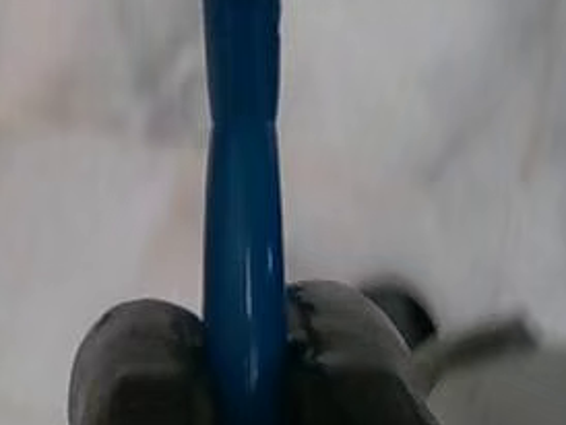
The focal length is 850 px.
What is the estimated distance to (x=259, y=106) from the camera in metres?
0.09

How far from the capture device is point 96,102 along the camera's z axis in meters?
0.65

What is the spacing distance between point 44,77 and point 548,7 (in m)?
0.38

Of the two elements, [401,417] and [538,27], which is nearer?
[401,417]

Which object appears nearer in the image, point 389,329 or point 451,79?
point 389,329

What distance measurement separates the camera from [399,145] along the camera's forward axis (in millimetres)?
640

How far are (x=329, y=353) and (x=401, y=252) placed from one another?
564mm

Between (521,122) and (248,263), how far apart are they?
0.59 metres

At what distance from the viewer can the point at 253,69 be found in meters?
0.09

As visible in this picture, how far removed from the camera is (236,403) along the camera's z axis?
78 millimetres

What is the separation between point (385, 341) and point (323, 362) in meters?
0.01

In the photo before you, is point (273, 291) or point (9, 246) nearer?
point (273, 291)

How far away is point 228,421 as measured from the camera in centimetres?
7.7

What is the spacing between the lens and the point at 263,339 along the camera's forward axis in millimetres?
81

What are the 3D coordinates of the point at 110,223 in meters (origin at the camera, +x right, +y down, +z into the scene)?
(-0.135, 0.009, 0.645)

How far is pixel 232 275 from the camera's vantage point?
0.08 m

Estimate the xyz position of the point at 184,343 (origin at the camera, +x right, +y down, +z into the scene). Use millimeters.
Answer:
(-10, 14, 85)

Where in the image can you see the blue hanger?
(240, 36)
